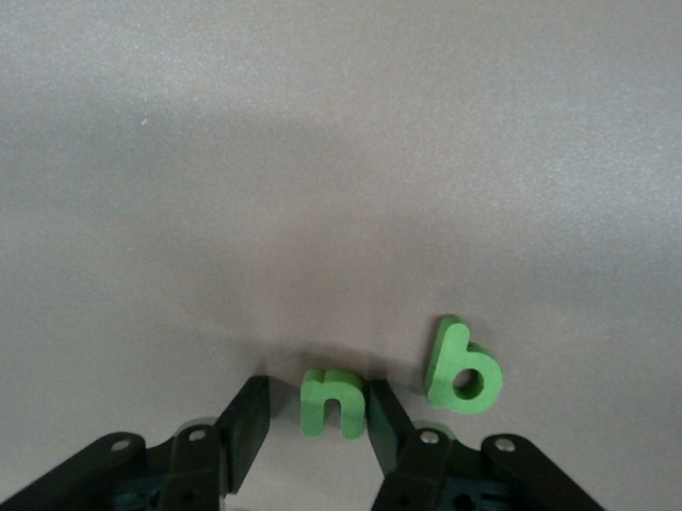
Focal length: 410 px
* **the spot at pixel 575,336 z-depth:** 14.2 cm
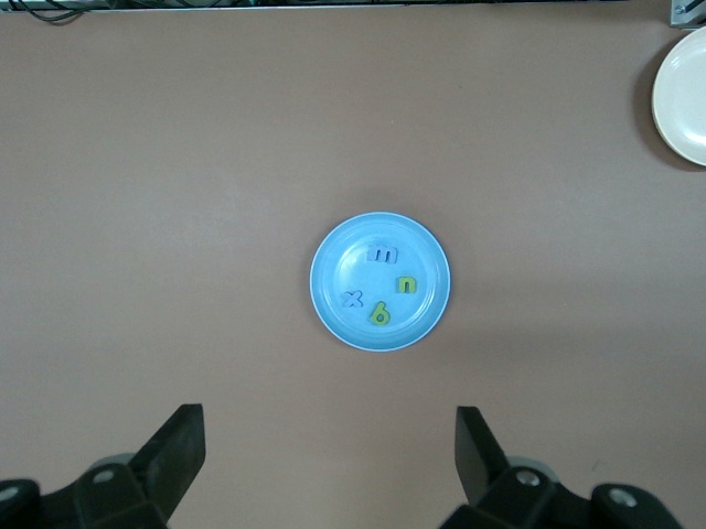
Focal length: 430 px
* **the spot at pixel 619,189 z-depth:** 62.7 cm
